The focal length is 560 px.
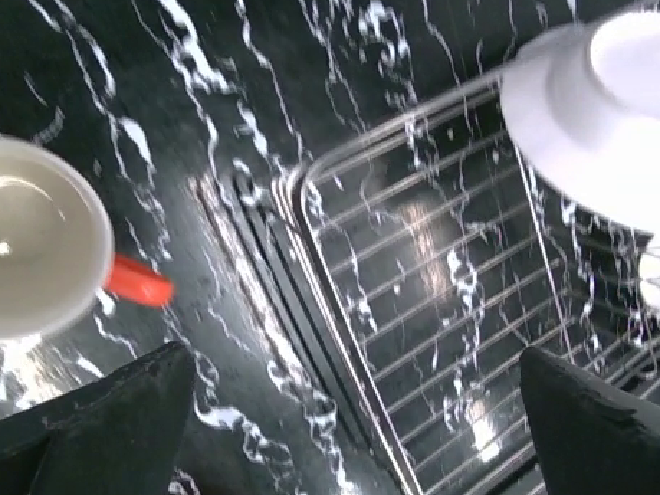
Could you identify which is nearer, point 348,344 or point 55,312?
point 55,312

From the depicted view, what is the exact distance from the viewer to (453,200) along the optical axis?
1.448 ft

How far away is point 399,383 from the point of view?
1.449 feet

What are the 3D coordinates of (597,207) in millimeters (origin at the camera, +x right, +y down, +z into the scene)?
(165, -24, 337)

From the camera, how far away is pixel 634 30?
0.365 metres

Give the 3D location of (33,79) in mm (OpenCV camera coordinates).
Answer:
(-159, -90, 316)

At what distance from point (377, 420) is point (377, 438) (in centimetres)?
2.0

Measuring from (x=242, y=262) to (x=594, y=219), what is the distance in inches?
13.28

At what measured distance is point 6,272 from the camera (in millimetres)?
309

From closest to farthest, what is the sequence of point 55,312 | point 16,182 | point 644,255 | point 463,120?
point 55,312, point 16,182, point 463,120, point 644,255

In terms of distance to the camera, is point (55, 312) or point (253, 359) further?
point (253, 359)

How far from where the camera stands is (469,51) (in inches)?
16.96

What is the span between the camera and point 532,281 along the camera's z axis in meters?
0.490

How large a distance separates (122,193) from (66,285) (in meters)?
0.089

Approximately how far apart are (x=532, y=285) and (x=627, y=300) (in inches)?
5.27

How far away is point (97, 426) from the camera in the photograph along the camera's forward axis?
94 mm

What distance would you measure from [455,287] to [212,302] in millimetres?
198

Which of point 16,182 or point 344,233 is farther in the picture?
point 344,233

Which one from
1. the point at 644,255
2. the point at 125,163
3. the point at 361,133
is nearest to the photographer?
the point at 125,163

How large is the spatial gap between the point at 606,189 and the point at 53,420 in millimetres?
334

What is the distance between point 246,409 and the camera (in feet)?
1.281

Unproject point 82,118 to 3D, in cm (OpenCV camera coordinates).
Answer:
(-13.9, -7.2, 32.8)

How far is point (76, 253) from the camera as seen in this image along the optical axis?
28.3 cm
